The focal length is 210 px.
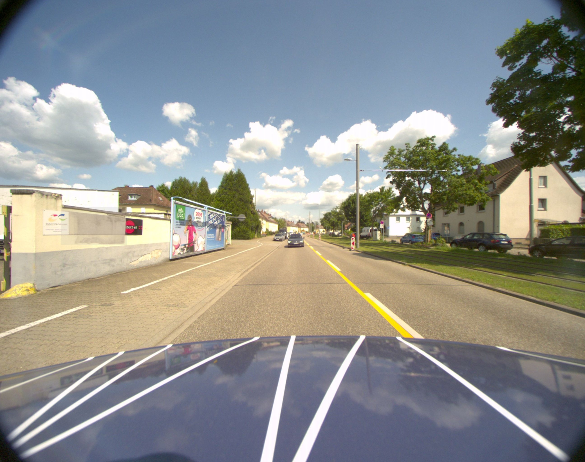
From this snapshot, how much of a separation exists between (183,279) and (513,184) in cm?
3846

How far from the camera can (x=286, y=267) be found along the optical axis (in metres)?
9.86

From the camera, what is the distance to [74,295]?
506 centimetres

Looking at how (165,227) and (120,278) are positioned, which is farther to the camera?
(165,227)

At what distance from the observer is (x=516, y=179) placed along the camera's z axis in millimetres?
26543

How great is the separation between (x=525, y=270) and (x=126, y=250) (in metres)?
16.5

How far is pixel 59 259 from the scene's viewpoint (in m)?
5.20

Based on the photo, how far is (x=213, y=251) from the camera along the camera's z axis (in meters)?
14.8

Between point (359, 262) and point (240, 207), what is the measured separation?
3071 cm

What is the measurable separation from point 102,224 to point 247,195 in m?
33.6

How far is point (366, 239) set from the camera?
42284 millimetres

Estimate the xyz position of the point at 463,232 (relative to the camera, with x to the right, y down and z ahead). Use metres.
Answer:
(26.67, -0.13, 32.24)

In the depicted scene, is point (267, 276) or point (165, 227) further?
point (165, 227)

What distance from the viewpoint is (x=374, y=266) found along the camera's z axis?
10.0 m

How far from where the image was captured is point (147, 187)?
137 feet

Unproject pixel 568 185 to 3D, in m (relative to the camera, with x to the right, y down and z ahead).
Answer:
(35.45, -6.19, 26.46)

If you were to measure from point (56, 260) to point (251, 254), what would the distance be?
10.7 meters

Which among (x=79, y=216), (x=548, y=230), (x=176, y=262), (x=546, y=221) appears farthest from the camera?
(x=546, y=221)

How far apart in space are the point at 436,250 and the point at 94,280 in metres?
22.6

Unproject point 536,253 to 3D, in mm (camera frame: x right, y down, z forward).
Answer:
(15476, 1272, 13103)

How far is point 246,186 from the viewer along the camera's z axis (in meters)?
39.6

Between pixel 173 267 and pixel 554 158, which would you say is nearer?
pixel 173 267

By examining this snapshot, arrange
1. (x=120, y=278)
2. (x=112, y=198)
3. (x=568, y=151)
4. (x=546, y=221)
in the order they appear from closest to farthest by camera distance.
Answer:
(x=120, y=278)
(x=568, y=151)
(x=112, y=198)
(x=546, y=221)
